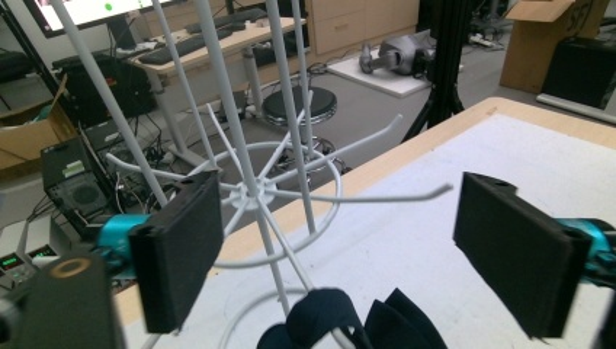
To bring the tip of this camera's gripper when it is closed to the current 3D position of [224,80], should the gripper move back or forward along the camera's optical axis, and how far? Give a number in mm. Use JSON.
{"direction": "forward", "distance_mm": 39}

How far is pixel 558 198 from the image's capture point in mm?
425

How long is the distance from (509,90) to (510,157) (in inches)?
75.24

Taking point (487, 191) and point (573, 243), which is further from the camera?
point (487, 191)

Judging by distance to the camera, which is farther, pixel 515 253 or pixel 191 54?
pixel 191 54

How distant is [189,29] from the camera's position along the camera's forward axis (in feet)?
5.07

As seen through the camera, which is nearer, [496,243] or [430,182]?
[496,243]

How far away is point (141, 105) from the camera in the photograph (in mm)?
2388

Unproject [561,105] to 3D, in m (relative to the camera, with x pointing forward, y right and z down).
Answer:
(1.783, 1.444, -0.394)

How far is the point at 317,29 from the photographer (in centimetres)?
270.7

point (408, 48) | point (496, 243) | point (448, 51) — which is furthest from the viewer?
point (408, 48)

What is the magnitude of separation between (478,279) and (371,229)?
135 mm

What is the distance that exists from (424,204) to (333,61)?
2.66 m

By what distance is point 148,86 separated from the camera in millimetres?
2378

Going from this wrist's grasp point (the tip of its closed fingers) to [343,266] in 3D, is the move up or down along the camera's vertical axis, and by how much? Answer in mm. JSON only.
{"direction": "down", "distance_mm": 103}

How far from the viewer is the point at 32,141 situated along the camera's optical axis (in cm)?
180.9

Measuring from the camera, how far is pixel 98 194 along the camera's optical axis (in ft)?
4.09

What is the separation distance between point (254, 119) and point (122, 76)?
3.263 feet

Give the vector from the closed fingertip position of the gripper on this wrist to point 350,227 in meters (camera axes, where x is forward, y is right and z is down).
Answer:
(0.314, 0.048, 0.064)

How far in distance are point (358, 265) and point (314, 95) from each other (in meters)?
1.07

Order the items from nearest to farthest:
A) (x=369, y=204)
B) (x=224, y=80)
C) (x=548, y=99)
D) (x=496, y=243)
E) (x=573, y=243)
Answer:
1. (x=573, y=243)
2. (x=496, y=243)
3. (x=224, y=80)
4. (x=369, y=204)
5. (x=548, y=99)

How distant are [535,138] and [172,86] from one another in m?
1.56

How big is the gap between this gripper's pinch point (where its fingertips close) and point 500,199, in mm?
52

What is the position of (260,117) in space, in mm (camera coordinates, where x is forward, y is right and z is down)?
(2173, -327, -396)

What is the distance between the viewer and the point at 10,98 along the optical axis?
7.116 ft

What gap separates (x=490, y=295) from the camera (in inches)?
12.92

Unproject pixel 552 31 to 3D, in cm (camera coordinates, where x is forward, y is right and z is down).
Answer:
(174.2, 136.2, -79.8)
